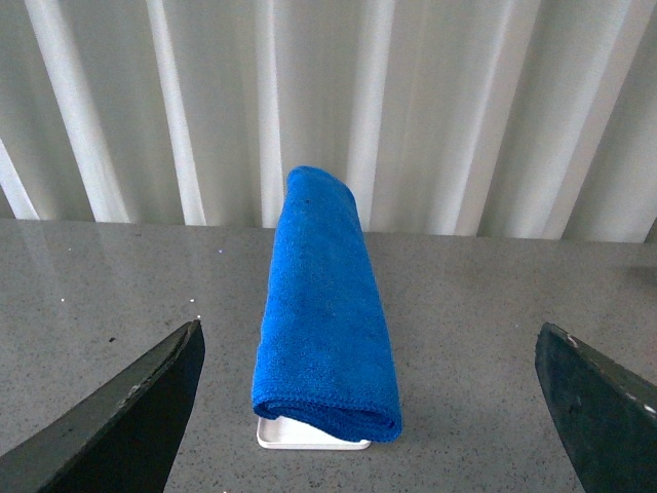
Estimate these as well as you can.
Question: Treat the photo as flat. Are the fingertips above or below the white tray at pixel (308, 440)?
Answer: Above

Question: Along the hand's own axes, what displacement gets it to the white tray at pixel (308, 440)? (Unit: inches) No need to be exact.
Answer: Left by 1 inch; down by 11 inches; forward by 6 inches

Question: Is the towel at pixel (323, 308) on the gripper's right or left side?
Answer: Left

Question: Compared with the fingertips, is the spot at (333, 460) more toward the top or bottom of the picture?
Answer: Bottom

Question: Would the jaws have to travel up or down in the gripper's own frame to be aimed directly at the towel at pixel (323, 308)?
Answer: Down

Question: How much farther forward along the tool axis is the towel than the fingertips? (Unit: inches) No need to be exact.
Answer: 7 inches

